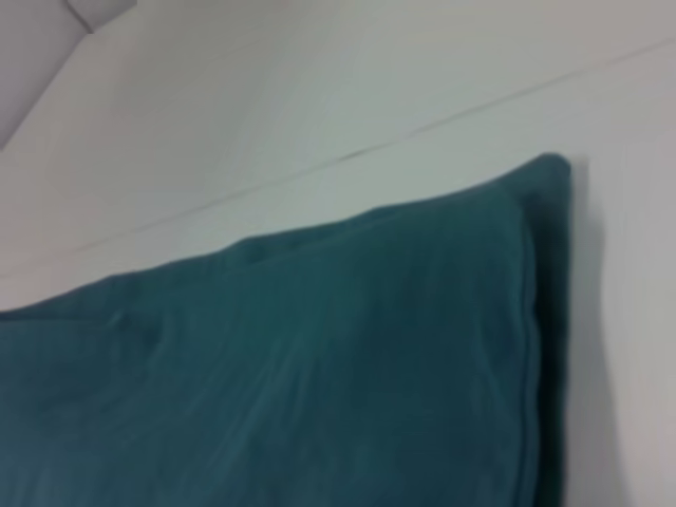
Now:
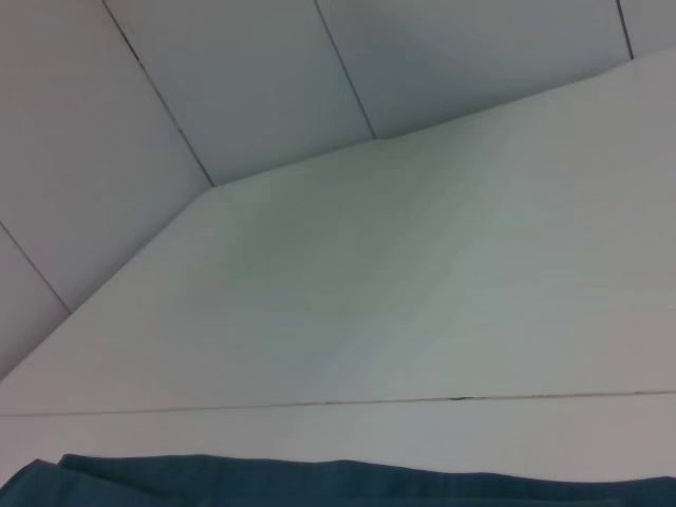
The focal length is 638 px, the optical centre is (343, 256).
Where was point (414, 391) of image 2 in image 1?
[307, 159]
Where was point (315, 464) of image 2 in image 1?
[219, 249]
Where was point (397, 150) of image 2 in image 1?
out of view
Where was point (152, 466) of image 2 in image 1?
[67, 298]
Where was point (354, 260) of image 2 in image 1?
[239, 60]
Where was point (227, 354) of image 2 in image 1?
[125, 182]
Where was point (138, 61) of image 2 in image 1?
out of view
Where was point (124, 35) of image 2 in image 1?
out of view
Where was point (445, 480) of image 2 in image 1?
[339, 224]
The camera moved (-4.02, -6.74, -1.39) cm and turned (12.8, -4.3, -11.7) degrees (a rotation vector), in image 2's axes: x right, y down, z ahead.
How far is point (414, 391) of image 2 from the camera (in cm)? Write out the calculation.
Same point in image 1: (307, 159)
Lens distortion: small
Without the rotation = (307, 159) rotated by (-12.8, 4.3, 11.7) degrees = (361, 301)
Disparity in y = 301 - 391 = -90 px
Pixels from centre = 301 - 256 = 45 px
Depth = (focal length * move down - pixels from centre * move ahead) / disparity = (638 * (-6.74) - 45 * (-1.39)) / (-90) = (-4300.12 - (-62.55)) / (-90) = -4237.57 / (-90) = 47.1 cm
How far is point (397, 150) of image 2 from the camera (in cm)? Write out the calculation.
Same point in image 1: out of view, so can't triangulate
Depth: about 96.9 cm
